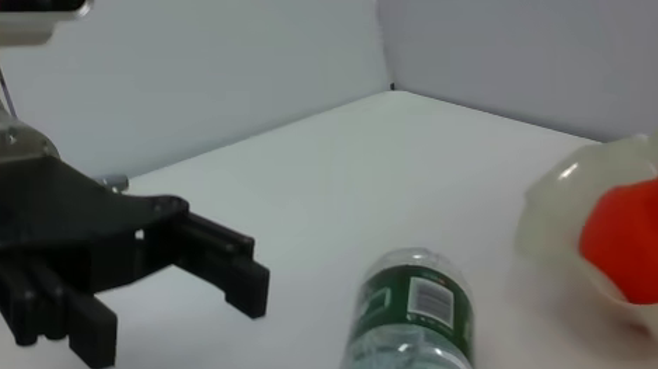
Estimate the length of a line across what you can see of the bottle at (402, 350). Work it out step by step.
True span ~ 5.6 cm
Edges: (345, 350), (473, 350)
Span in pixels = 473 - 345 = 128 px
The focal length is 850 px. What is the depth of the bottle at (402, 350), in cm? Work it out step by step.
Distance from the camera = focal length * true span / span in pixels = 850 * 5.6 / 128 = 37.2 cm
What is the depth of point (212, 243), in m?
0.35
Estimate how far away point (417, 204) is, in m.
0.65
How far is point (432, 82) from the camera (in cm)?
88.0
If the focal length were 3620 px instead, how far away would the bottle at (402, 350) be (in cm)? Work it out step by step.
Distance from the camera = focal length * true span / span in pixels = 3620 * 5.6 / 128 = 158.4 cm
